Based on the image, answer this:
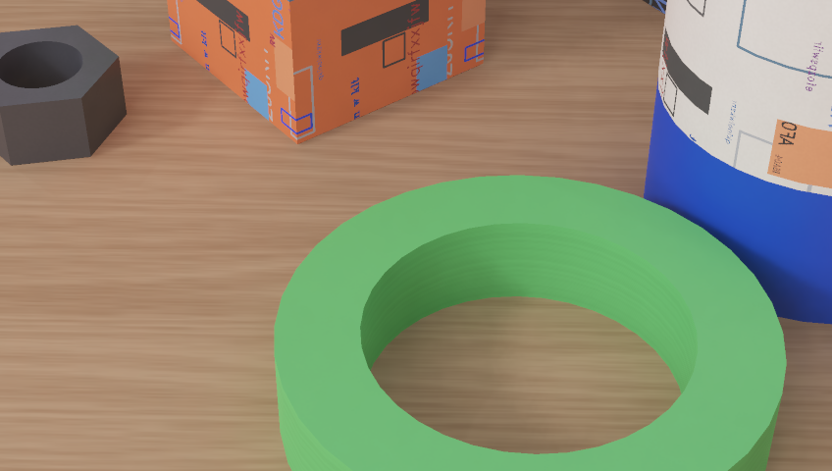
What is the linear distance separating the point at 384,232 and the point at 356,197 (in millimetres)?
51

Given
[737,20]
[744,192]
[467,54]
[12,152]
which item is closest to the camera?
[737,20]

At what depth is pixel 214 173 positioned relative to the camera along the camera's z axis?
1.426 feet

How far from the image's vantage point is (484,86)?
469mm

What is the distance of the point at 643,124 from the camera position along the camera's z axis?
454mm

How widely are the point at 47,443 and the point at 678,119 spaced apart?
6.68 inches

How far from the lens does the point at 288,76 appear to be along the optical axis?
16.99 inches

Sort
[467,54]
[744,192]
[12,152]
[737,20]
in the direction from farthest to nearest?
[467,54]
[12,152]
[744,192]
[737,20]

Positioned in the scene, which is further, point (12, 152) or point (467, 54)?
point (467, 54)

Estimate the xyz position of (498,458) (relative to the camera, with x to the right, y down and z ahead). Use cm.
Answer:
(1.7, 4.6, 32.0)

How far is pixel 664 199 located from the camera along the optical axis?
40.1cm

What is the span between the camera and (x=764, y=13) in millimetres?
343

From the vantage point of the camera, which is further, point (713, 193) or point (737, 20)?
point (713, 193)

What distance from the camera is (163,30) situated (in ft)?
1.615

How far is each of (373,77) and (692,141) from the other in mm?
108

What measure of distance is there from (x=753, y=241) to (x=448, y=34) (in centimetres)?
12.5

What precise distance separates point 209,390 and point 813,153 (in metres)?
0.152

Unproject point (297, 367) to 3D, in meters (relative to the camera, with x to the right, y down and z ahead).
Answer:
(-0.026, 0.029, 0.341)

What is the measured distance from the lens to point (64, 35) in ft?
1.482

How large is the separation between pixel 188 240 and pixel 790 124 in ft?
0.521

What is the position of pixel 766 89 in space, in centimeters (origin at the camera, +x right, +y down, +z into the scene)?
(8.0, -3.3, 35.3)

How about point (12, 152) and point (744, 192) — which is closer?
point (744, 192)

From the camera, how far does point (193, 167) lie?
0.437 meters
